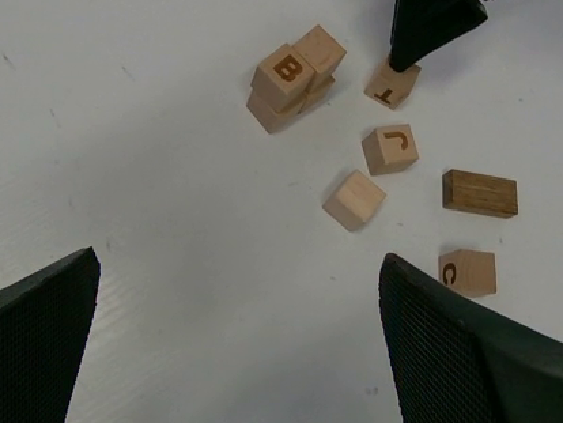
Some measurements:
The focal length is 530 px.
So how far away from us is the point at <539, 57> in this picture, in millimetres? 505
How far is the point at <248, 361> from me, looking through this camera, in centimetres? 36.8
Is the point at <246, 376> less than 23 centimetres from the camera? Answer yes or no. No.
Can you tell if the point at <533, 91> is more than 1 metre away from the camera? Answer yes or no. No.
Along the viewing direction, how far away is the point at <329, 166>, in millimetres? 422
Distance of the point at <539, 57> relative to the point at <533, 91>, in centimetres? 3.9
